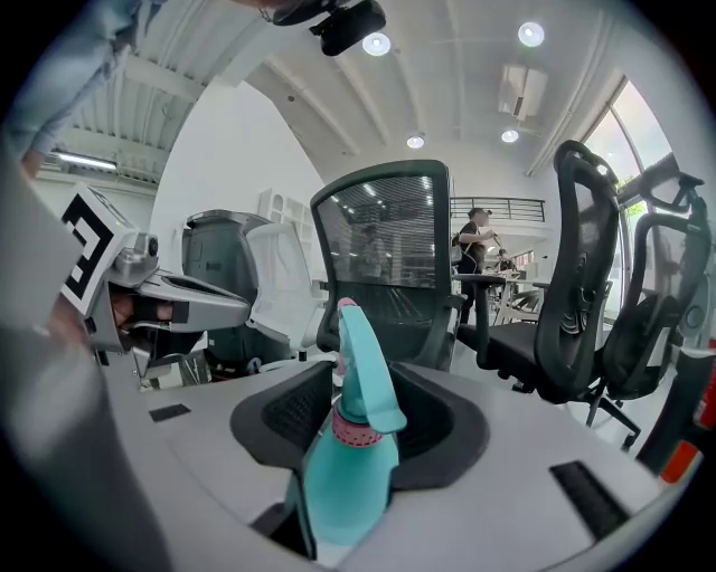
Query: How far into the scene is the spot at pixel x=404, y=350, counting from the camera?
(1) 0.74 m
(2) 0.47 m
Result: (2) 0.47 m
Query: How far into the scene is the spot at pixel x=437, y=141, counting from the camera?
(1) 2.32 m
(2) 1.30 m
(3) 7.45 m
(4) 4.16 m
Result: (4) 4.16 m
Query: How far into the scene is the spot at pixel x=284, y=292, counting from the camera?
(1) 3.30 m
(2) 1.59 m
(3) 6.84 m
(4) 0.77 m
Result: (4) 0.77 m
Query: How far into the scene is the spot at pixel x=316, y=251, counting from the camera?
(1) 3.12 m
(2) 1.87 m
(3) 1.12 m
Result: (1) 3.12 m
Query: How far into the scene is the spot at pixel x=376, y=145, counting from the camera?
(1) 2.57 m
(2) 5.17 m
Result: (2) 5.17 m
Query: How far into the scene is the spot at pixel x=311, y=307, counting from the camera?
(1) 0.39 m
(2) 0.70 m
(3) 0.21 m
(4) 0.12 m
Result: (2) 0.70 m
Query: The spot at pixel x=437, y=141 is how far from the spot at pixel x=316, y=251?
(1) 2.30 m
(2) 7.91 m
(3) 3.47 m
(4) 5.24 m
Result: (4) 5.24 m
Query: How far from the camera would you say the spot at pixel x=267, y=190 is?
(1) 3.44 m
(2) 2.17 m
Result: (2) 2.17 m
